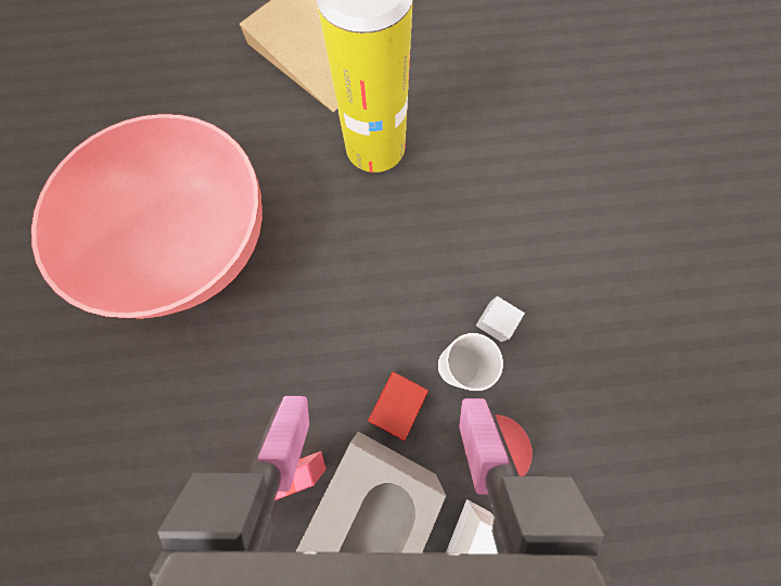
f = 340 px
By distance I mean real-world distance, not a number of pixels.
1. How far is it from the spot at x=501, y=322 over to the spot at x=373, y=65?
187 millimetres.
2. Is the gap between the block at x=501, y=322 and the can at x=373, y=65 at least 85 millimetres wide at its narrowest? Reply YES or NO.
YES.
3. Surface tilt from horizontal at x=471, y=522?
90 degrees.
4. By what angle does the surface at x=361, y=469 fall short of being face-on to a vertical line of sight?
0 degrees.
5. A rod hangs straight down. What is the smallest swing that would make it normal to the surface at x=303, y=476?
1 degree.
